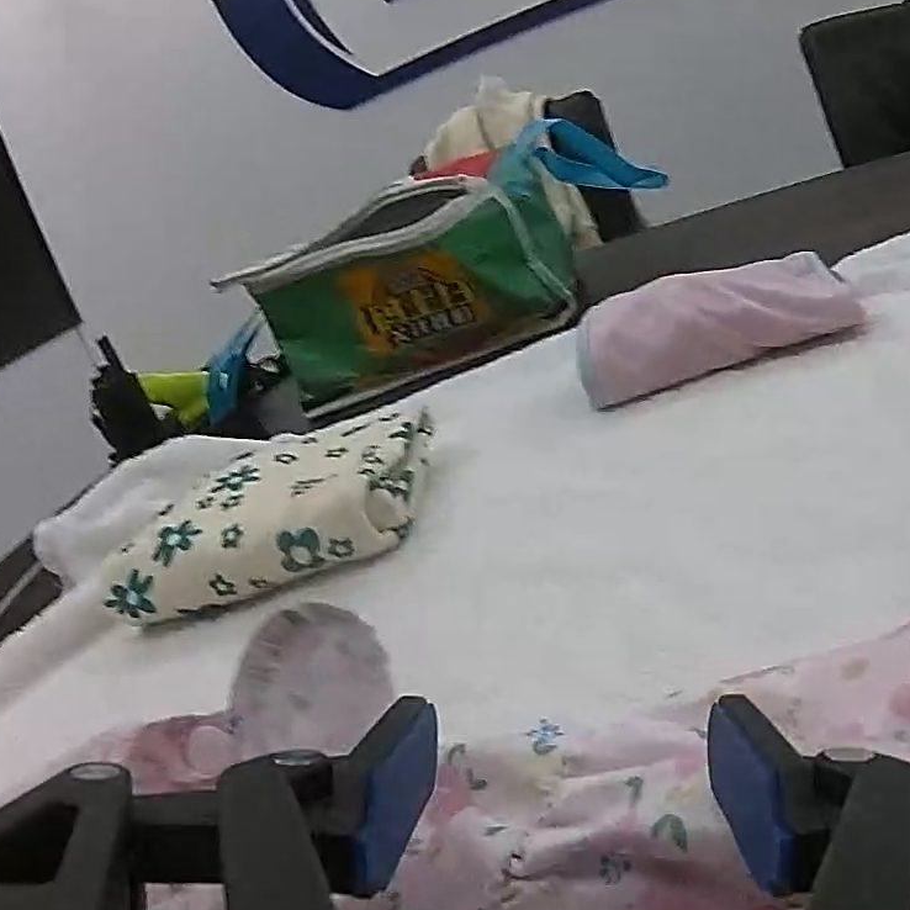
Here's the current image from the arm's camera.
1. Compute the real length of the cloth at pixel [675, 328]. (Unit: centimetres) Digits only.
16.0
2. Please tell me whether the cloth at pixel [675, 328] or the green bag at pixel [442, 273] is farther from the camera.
green bag
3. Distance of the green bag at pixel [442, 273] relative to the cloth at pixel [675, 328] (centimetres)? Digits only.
32.6
